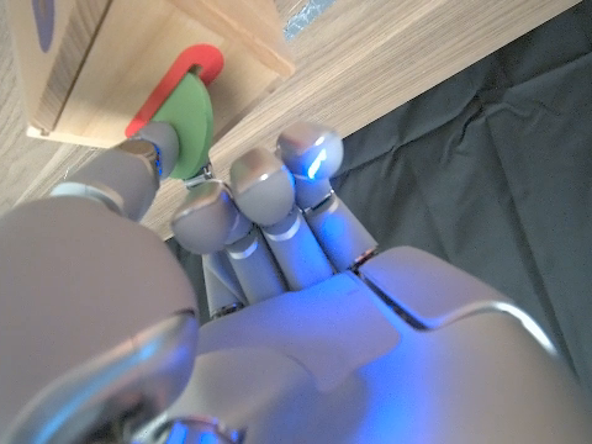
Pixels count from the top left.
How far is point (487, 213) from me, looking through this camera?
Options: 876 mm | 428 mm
428 mm

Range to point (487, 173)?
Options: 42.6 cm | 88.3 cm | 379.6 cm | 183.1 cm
42.6 cm

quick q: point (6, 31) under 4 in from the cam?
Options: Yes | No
No

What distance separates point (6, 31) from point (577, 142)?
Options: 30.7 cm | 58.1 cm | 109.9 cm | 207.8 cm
58.1 cm

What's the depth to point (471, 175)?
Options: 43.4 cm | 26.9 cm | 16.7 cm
43.4 cm

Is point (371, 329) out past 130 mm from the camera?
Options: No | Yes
No

